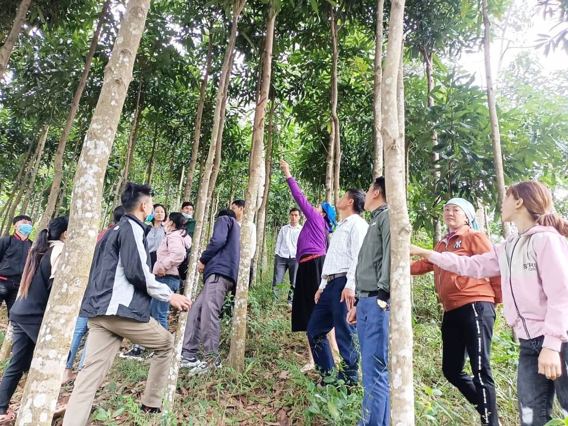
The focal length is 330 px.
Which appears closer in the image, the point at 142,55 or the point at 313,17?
the point at 313,17

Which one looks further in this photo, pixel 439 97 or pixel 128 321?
pixel 439 97

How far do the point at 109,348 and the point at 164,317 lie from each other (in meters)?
1.98

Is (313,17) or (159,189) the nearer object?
(313,17)

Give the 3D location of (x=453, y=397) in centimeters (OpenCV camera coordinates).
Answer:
(172, 187, 337)

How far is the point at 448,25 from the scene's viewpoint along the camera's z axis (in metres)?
5.38

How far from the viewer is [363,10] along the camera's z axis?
5.54 metres

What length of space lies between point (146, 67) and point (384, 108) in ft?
19.8

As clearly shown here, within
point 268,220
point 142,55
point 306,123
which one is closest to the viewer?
point 142,55

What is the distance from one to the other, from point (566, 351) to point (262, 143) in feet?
11.1

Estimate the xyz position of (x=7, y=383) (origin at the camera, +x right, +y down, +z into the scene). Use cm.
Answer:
(-253, 157, 307)

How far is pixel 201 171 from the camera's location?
29.9 feet

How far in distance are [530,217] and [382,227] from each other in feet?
3.09

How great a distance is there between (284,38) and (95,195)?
222 inches

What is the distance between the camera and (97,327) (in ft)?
9.17

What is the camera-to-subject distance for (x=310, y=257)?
14.0 ft

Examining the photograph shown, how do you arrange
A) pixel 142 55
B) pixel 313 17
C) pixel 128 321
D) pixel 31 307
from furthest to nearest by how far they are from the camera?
pixel 142 55 > pixel 313 17 > pixel 31 307 > pixel 128 321

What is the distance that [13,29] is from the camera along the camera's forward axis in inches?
165

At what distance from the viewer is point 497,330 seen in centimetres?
464

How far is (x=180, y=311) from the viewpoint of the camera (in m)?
2.96

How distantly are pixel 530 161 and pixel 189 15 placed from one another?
5875 millimetres

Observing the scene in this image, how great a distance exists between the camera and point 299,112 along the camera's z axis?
301 inches

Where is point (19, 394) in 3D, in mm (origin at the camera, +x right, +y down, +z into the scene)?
(-2958, 2029, 3743)
